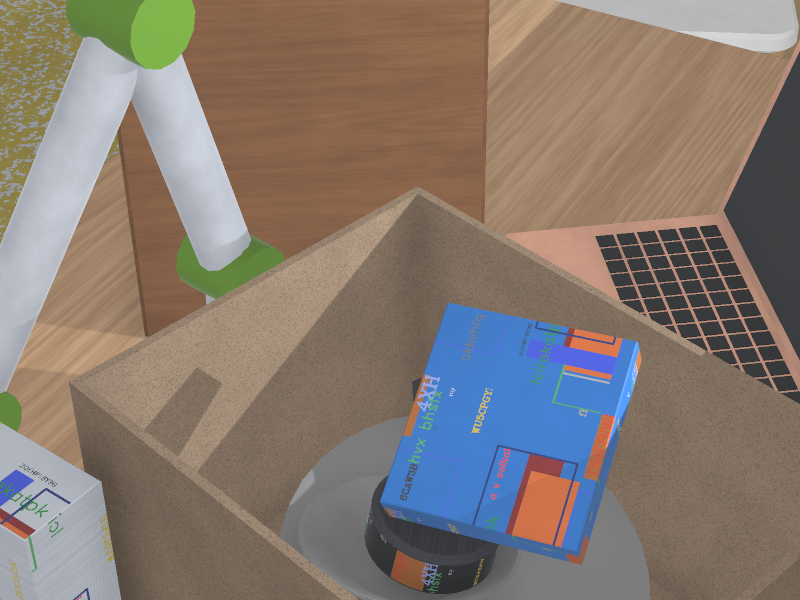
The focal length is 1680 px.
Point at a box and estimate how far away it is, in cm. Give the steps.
Position in the image: (513, 432)
Edge pixels: (479, 538), (542, 322)
Size in pixels = √((542 − 479)² + (538 − 322)²) = 225 px
True size ≈ 13.9 cm
Distance from the camera = focal length × true size / size in pixels = 1680 × 13.9 / 225 = 103.8 cm
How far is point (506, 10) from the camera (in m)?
1.85
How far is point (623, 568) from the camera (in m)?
1.10
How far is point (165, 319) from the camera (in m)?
1.40
